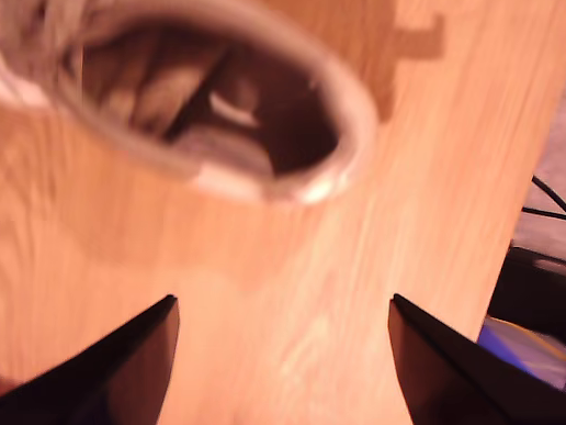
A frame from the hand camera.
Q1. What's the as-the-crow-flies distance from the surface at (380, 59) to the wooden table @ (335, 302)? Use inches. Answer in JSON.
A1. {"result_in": 5.6}

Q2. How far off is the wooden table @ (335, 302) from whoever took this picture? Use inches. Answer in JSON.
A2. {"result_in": 11.7}

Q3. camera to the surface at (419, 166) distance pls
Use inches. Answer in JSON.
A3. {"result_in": 11.1}

